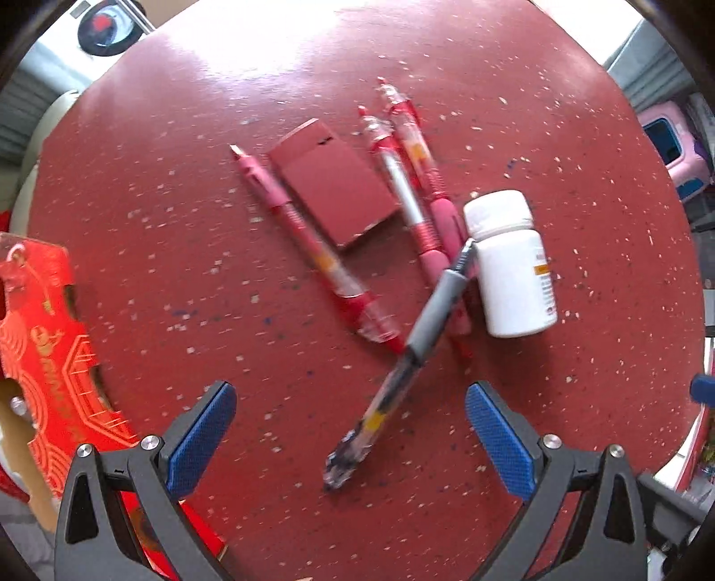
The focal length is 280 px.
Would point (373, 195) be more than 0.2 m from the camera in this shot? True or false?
false

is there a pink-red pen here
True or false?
true

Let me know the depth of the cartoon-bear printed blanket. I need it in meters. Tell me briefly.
I'd need a view that shows the cartoon-bear printed blanket, and this one doesn't.

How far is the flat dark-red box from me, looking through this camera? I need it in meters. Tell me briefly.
That's 0.115 m.

